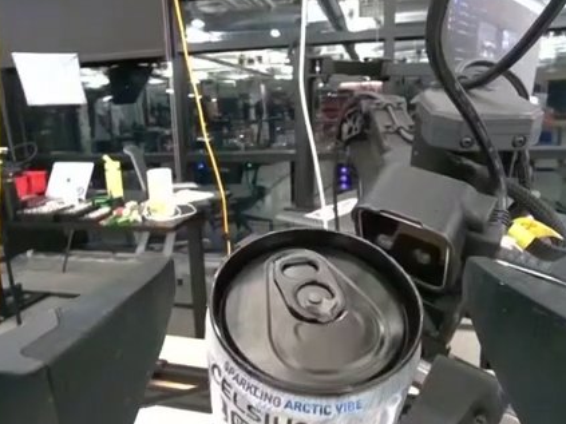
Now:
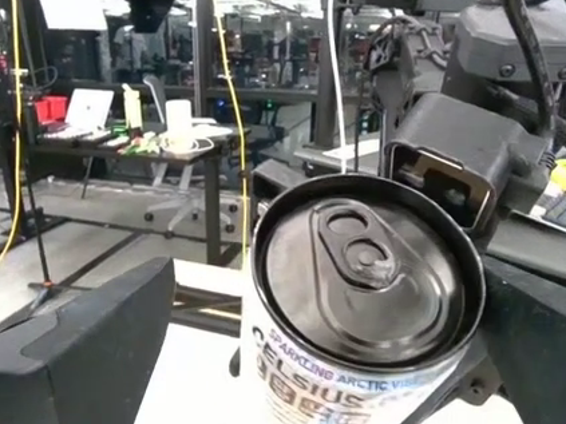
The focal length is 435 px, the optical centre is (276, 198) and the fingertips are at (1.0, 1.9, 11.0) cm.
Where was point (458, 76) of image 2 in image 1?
[423, 150]
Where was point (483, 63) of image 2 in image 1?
[444, 137]
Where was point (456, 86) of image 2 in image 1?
[423, 159]
